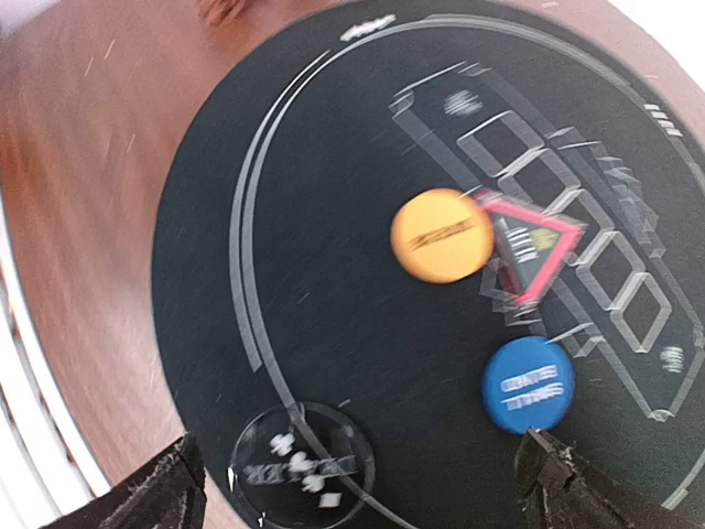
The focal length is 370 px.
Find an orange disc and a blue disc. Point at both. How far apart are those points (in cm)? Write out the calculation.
Orange disc: at (442, 230), depth ≈ 18.8 cm
Blue disc: at (527, 385), depth ≈ 16.4 cm
Difference in the image plane ≈ 8.6 cm
Depth difference = 18.8 - 16.4 = 2.4 cm
Distance = √(difference in the image plane² + depth difference²) = √(8.6² + 2.4²) = 8.9 cm
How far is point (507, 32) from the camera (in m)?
0.266
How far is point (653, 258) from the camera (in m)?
0.202
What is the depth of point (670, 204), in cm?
22.1
